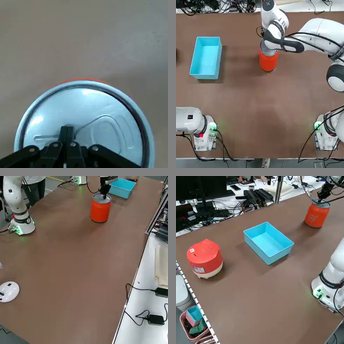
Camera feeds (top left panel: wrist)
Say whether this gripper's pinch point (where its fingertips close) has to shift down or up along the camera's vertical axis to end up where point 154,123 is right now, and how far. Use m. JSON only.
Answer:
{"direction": "down", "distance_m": 0.049}

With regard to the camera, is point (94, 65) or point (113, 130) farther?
point (94, 65)

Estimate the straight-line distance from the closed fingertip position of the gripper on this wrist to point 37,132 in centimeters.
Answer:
4.0

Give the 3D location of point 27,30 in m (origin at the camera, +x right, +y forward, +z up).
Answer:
(-0.162, 0.375, 0.153)

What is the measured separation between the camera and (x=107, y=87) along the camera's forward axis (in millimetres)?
164

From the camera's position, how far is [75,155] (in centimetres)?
9.0

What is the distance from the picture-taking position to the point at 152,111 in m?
0.368

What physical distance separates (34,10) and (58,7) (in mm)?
68

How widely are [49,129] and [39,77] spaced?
0.234 meters

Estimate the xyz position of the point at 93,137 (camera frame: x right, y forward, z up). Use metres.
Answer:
(0.011, 0.160, -0.063)

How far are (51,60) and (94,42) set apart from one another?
0.131 metres

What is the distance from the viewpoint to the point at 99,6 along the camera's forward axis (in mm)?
385

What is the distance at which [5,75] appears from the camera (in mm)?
366

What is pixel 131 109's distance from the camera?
166 mm

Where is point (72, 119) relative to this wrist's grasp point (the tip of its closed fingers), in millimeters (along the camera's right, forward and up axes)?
(4, 6, 13)

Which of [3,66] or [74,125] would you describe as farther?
[3,66]

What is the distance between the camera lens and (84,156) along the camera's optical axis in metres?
0.100

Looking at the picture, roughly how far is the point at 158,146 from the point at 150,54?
24.4 centimetres

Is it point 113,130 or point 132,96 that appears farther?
point 132,96

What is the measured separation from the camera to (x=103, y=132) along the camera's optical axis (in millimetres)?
161

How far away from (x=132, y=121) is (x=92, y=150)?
8.3cm

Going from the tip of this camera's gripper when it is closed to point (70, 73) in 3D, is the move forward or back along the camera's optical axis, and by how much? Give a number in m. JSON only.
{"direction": "forward", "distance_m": 0.215}

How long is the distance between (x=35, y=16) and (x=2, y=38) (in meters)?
0.114

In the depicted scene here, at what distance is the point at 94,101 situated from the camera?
0.535 feet

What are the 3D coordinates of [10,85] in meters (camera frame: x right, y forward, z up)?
(-0.205, 0.364, -0.003)
